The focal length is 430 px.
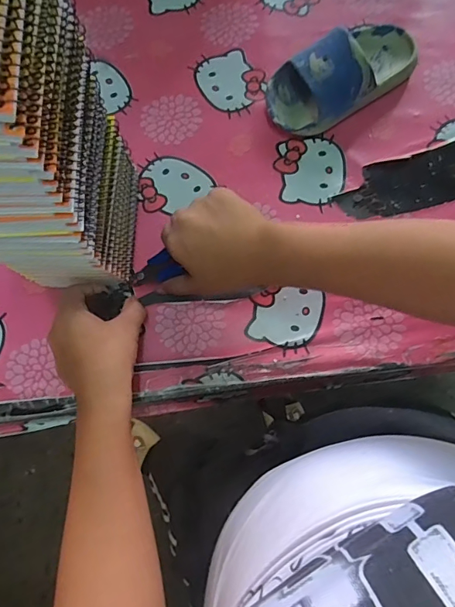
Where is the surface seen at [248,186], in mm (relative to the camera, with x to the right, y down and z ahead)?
(22, -124, 460)

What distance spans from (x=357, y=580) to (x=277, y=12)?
1.874 feet

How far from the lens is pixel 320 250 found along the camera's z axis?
33.2 cm

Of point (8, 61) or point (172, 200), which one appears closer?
point (8, 61)

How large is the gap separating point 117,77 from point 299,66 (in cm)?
20.9

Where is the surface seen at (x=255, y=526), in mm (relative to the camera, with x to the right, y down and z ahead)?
(19, 149, 290)

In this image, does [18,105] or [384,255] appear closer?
[18,105]

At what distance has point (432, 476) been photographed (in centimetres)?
28.5

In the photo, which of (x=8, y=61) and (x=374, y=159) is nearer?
(x=8, y=61)

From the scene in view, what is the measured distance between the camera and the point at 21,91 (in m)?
0.20

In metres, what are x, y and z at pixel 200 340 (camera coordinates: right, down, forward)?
(-0.027, 0.036, 0.419)

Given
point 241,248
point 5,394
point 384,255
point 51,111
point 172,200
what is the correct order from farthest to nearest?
point 172,200 → point 5,394 → point 241,248 → point 384,255 → point 51,111

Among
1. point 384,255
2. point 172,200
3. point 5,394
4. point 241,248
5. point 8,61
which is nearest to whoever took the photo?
point 8,61

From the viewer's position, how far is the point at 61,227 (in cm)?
28.7

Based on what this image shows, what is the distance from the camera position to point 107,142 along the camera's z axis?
1.193 feet

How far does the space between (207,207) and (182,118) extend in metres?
0.18

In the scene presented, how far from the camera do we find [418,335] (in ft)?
1.35

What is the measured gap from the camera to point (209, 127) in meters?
0.48

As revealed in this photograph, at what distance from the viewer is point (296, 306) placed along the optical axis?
1.391 feet

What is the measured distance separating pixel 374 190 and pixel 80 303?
1.030 feet

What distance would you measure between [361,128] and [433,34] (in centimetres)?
16.1

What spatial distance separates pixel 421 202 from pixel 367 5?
0.26 meters

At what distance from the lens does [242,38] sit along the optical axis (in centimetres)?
50.8
